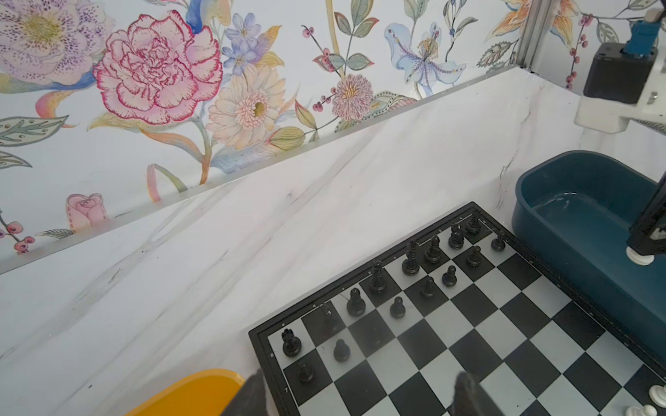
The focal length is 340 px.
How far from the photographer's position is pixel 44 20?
1.276 ft

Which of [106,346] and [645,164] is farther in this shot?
[645,164]

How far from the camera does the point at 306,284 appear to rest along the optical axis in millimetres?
411

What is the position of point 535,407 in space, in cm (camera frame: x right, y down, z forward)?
(17.5, 16.0, 27.9)

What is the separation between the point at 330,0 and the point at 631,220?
1.688ft

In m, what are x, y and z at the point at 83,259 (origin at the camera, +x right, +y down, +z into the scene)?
(-0.321, 0.062, 0.469)

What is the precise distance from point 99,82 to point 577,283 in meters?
0.602

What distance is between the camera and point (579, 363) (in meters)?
0.298

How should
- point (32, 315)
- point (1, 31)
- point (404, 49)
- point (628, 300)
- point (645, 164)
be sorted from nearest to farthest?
1. point (628, 300)
2. point (1, 31)
3. point (32, 315)
4. point (645, 164)
5. point (404, 49)

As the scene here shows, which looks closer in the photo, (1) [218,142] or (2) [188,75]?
(2) [188,75]

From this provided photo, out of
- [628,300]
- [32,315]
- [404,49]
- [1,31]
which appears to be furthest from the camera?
[404,49]

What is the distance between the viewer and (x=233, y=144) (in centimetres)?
57.2

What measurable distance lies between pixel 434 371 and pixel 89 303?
397 mm

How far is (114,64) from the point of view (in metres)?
0.441

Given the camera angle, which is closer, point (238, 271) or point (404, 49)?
point (238, 271)

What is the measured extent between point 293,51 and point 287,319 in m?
0.383

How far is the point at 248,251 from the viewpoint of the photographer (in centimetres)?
45.2

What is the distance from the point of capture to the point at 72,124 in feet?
1.491

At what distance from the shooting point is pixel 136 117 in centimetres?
48.5

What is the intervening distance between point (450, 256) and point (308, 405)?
213 mm

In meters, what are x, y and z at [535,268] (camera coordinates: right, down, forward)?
(0.233, 0.065, 0.368)

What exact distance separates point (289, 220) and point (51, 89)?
31.3 centimetres

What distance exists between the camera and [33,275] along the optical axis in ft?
1.508
